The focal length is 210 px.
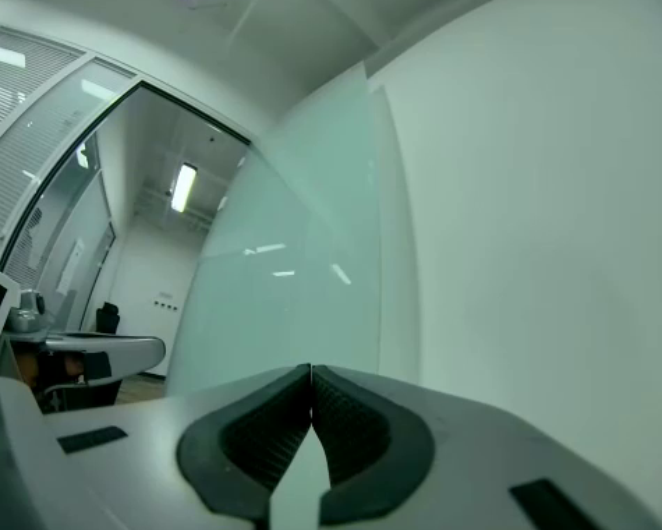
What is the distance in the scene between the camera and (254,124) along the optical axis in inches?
48.77

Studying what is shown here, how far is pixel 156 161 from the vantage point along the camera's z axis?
254.3 cm

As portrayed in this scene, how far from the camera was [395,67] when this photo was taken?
31.80 inches

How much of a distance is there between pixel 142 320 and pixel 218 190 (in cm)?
281.0

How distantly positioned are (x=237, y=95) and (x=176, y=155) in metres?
2.25

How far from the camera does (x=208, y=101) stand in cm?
100.2

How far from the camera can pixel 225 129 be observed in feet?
3.61

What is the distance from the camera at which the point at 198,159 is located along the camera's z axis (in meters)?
2.71

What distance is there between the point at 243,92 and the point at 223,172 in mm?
2054

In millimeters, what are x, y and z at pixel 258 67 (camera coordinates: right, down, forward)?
(-614, -1789, 1393)

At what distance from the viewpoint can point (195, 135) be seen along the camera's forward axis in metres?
2.37

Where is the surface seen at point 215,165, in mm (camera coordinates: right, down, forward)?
(-1812, -1587, 2835)

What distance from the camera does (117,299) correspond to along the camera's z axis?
2680mm

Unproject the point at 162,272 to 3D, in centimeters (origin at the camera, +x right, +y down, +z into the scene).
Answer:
(-326.8, 17.6, 336.1)

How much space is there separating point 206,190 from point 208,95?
2643 millimetres

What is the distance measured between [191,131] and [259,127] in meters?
2.02

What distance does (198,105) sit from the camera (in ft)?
3.12
